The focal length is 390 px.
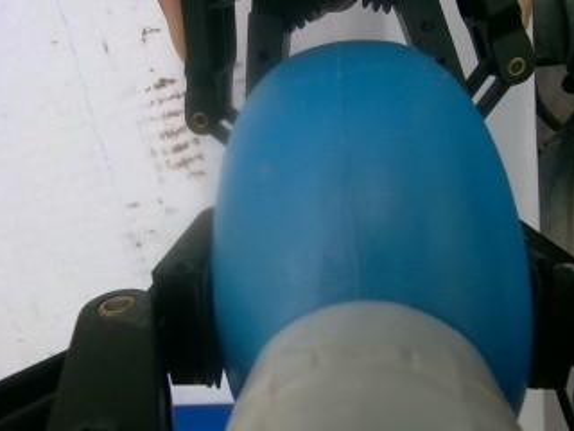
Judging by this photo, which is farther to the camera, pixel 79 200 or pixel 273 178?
pixel 79 200

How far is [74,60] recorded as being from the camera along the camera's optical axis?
0.938 feet

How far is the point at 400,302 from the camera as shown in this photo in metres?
0.063

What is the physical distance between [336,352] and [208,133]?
0.302 feet

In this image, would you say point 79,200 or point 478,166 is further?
point 79,200

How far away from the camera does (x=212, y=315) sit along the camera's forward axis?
0.261 ft

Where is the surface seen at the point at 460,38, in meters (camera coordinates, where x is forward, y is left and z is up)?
(0.229, -0.106, 0.108)

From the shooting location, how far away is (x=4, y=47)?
0.295 m

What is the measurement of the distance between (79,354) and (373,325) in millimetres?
45

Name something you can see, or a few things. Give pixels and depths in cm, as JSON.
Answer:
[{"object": "pale grey cap", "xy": [366, 381], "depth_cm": 4.8}]

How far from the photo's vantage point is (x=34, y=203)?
32.5 centimetres

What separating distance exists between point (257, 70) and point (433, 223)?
0.255 feet

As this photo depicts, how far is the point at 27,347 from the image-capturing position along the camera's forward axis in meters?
0.369

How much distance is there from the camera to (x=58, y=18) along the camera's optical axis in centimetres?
28.1

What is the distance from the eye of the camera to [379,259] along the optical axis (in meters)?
0.064

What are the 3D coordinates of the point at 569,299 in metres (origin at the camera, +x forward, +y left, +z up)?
(0.070, -0.054, -0.016)

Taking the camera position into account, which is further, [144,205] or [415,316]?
[144,205]

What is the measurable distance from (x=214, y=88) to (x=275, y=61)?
0.066 ft
